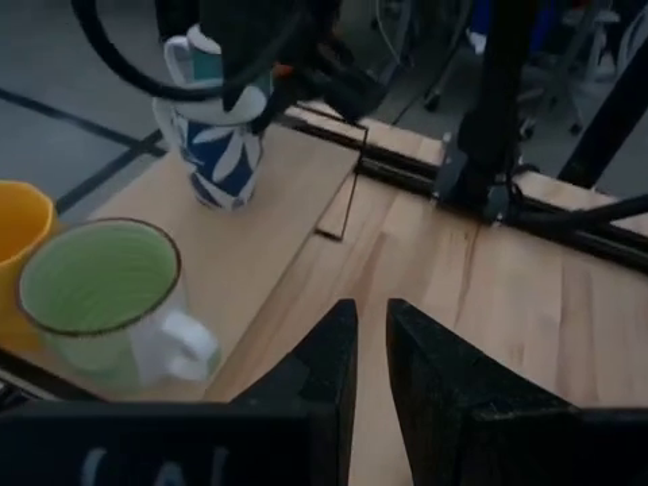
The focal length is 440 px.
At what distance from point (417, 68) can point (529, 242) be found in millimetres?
2675

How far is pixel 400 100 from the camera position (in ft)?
8.867

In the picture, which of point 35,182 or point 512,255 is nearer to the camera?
point 512,255

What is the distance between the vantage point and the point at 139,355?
25.8 centimetres

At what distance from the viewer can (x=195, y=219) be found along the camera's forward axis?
1.428ft

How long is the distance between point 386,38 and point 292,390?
3407 mm

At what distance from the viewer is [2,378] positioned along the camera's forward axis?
0.304m

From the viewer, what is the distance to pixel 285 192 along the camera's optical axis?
0.480 meters

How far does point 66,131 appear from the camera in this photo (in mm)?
2113

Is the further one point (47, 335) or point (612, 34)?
point (612, 34)

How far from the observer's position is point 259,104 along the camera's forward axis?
0.373m

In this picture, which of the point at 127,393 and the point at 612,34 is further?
the point at 612,34

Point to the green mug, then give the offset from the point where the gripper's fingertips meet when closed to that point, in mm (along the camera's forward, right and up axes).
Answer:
(99, 292), offset (179, -160, -12)

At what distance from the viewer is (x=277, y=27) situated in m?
0.271

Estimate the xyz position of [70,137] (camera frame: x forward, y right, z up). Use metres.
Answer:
(2.083, -1.188, 0.498)

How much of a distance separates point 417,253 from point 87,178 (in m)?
1.727

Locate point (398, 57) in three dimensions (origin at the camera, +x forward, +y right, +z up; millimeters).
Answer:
(2993, 517, 1275)

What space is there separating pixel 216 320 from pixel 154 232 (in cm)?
10.8
